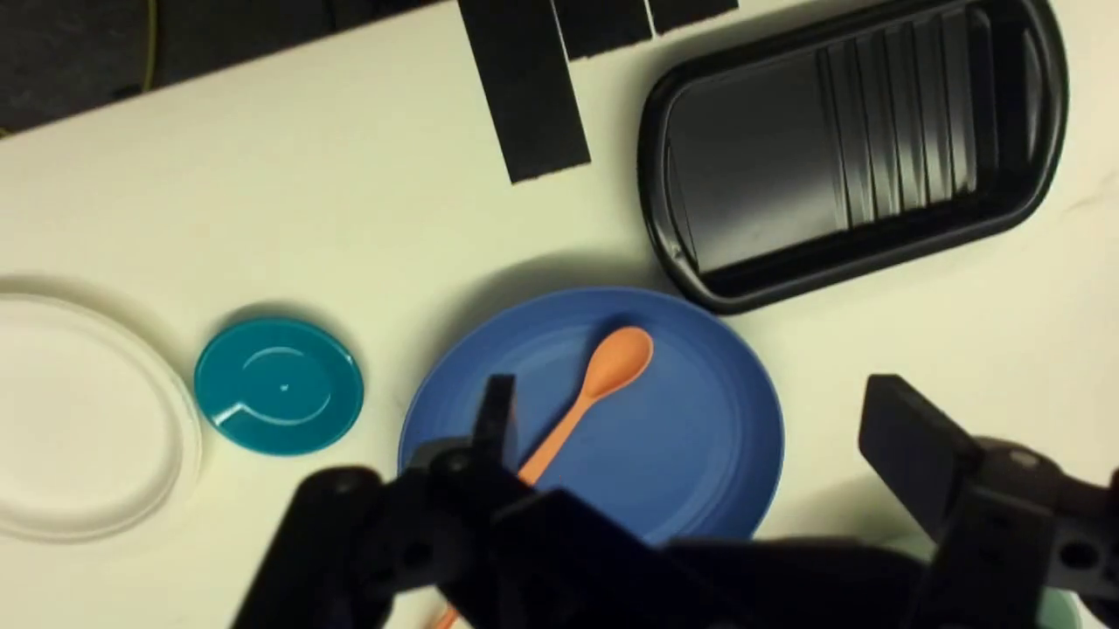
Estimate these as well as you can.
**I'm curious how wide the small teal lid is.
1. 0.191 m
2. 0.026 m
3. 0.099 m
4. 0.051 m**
3

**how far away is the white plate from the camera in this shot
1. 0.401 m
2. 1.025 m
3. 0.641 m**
1

